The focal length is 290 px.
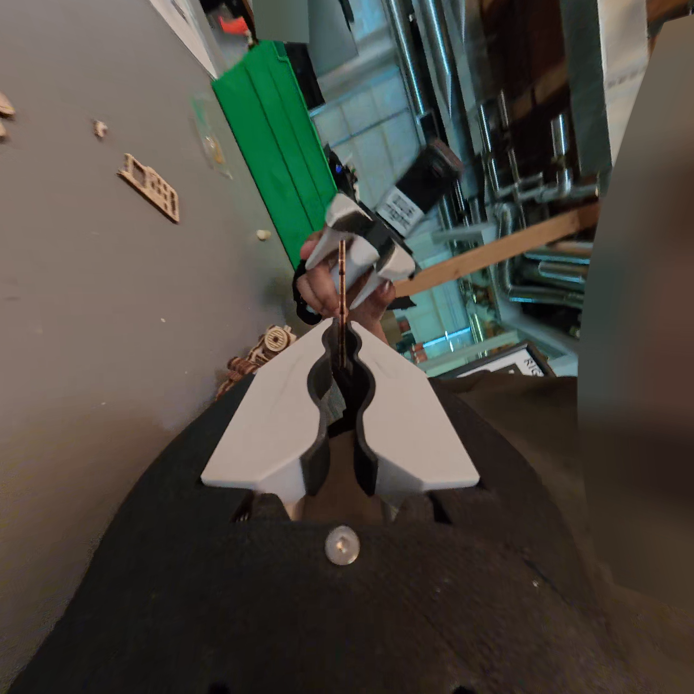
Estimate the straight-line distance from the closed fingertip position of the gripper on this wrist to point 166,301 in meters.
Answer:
0.097

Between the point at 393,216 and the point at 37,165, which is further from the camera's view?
the point at 393,216

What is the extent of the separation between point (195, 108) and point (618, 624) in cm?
49.8

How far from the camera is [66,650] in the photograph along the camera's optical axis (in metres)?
0.042

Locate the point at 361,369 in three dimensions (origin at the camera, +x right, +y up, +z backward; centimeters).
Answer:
(0.5, -0.8, -10.1)

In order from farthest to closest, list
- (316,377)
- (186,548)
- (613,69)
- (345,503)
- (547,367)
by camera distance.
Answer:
(613,69) → (547,367) → (345,503) → (316,377) → (186,548)

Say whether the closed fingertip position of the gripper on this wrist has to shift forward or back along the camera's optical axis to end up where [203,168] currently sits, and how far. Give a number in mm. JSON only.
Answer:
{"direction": "forward", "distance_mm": 109}

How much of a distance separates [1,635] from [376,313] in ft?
0.915

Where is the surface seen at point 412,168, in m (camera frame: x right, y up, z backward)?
(0.060, 0.163, -0.266)

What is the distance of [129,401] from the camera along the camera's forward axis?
0.379ft

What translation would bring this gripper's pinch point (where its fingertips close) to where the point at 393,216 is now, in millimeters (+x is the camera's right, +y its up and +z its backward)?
(48, 118, -144)

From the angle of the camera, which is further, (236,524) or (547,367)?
(547,367)

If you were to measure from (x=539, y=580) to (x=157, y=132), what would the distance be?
0.982ft

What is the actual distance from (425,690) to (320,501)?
210mm

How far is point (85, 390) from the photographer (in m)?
0.101

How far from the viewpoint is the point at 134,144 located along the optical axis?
0.177m

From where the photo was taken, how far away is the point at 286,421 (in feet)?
0.258

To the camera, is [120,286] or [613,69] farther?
[613,69]

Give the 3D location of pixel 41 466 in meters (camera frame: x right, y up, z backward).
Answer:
(-0.087, -0.034, -0.083)

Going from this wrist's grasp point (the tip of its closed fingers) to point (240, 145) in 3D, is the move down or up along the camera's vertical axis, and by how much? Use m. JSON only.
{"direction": "up", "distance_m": 0.255}

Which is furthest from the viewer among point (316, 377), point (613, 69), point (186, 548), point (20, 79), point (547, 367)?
point (613, 69)

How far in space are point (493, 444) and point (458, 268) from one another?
2980 mm

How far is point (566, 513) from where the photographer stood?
196 mm

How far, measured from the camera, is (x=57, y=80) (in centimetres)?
13.8

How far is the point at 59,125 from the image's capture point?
0.130 metres

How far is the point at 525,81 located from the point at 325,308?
179.78 inches

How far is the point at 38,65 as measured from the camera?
5.13 inches
